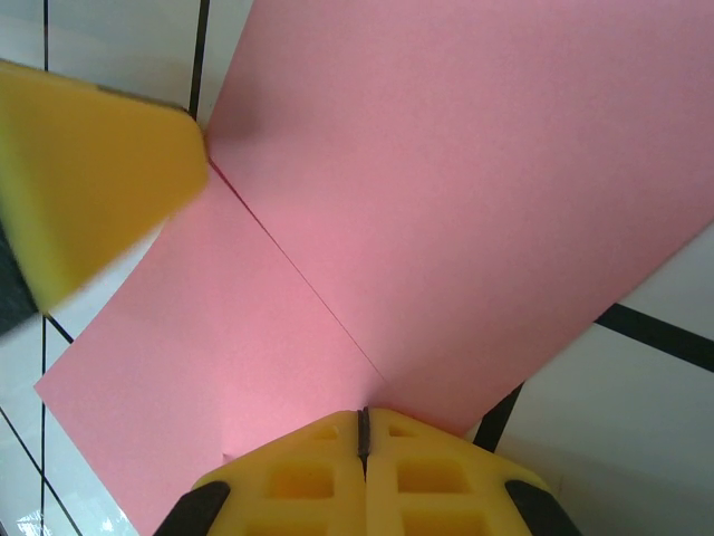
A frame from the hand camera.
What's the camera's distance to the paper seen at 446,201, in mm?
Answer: Roughly 77 millimetres from the viewpoint.
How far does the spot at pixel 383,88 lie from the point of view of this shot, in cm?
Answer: Maybe 8.2 centimetres.
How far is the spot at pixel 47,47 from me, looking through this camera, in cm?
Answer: It's 16.6 centimetres away.
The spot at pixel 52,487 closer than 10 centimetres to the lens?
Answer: Nope.
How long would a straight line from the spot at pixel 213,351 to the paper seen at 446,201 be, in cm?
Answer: That's roughly 8.2 centimetres.
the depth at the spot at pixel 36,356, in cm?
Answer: Close to 22.0 centimetres.
